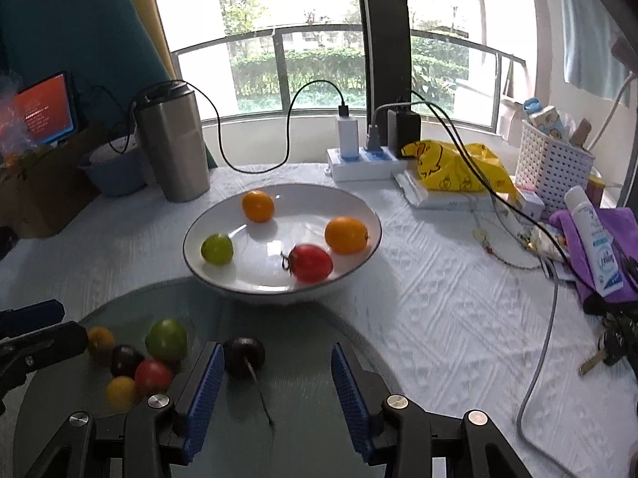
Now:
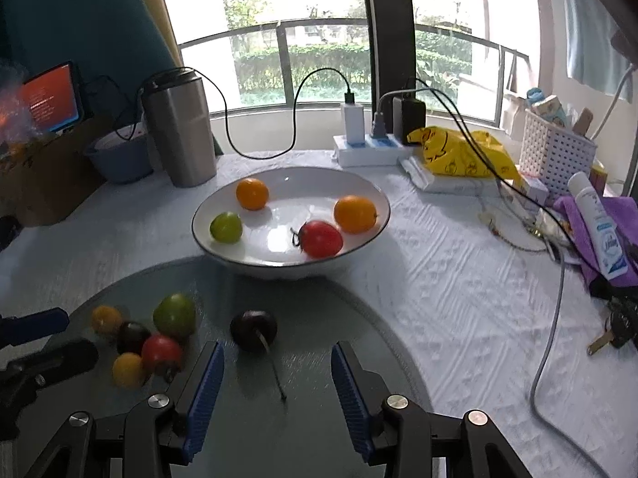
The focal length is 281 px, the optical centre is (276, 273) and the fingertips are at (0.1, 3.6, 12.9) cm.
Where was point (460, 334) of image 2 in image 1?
[448, 358]
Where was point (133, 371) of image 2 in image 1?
[127, 395]
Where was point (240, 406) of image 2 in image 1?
[231, 428]
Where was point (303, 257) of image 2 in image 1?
[293, 281]
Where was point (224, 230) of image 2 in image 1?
[215, 252]
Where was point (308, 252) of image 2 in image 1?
[298, 276]
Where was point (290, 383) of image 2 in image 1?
[279, 407]
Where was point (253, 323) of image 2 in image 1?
[241, 351]
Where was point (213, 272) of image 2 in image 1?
[204, 296]
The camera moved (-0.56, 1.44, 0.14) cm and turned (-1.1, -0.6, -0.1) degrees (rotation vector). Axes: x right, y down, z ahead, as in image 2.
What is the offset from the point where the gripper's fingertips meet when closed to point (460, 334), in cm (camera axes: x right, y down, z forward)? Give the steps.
In image 1: (448, 358)
Lens distortion: too large to triangulate
Depth by eye ≈ 15.8 cm
Right of the camera ≈ 12.4 cm
Down from the camera ≈ 4.1 cm
From the fingertips = (right, down, depth) − fingertips = (12.4, 4.1, 15.8) − (0.1, 3.6, 12.9) = (12.3, 0.5, 2.9) cm
Between the fingers? no
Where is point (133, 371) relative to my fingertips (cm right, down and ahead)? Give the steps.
In image 1: (127, 395)
Lens distortion: too large to triangulate
Depth by eye ≈ 15.0 cm
Right of the camera ≈ -8.8 cm
Down from the camera ≈ 6.0 cm
From the fingertips = (right, down, depth) − fingertips = (-8.8, 6.0, 15.0) − (0.1, 3.6, 12.9) = (-8.9, 2.4, 2.1) cm
Between the fingers? no
